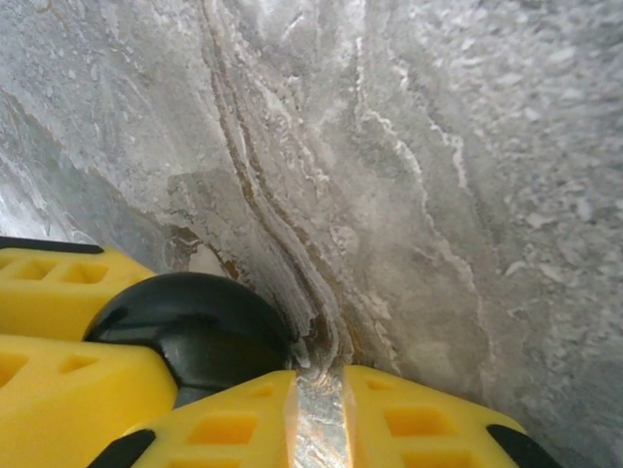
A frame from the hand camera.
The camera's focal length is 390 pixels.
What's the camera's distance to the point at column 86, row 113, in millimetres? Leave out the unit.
132
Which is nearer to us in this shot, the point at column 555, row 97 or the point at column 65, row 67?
point at column 555, row 97
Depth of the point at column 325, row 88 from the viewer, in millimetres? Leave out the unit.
72
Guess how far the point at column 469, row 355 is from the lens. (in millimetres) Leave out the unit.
71
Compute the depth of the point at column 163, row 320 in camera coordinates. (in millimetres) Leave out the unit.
82
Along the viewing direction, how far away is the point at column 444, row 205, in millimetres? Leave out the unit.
65
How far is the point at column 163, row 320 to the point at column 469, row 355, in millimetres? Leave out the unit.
61
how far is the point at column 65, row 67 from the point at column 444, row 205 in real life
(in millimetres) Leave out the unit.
134
